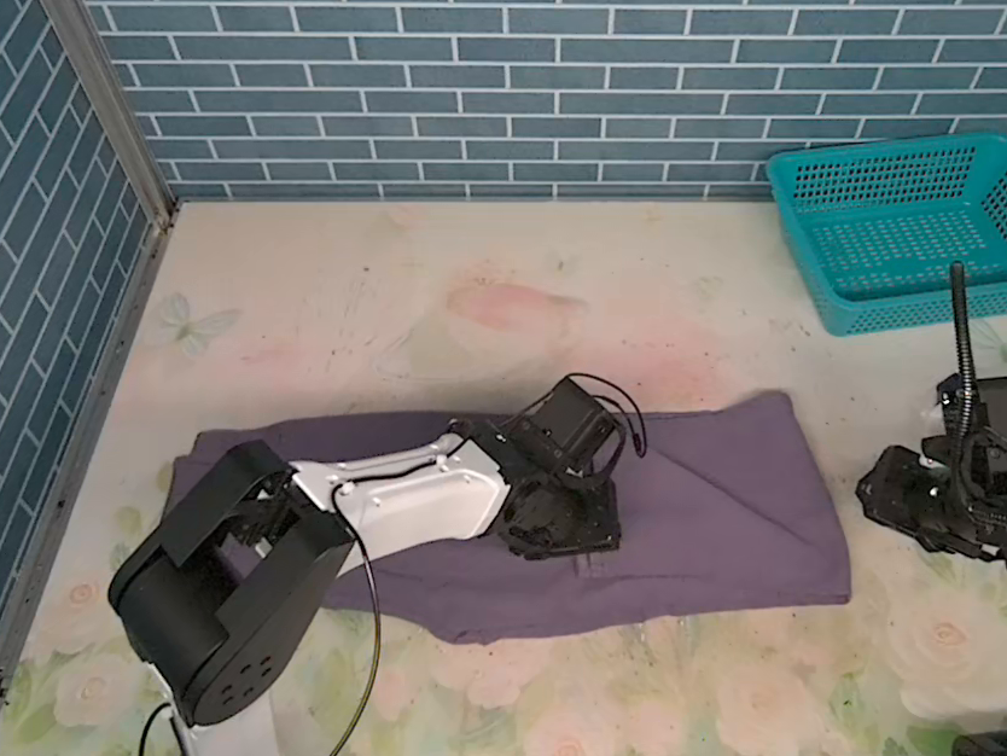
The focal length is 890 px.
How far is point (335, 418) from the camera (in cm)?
102.4
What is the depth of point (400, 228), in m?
1.213
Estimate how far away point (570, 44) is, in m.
1.070
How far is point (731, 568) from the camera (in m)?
0.889
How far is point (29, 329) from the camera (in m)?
0.960
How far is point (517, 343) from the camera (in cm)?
109.3
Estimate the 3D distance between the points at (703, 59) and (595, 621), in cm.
66.1
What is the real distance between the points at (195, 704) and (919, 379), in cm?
87.4
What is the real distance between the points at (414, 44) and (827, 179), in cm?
56.3
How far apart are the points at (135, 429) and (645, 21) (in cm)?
75.3
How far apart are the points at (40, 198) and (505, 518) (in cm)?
67.8
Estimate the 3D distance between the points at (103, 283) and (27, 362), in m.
0.190
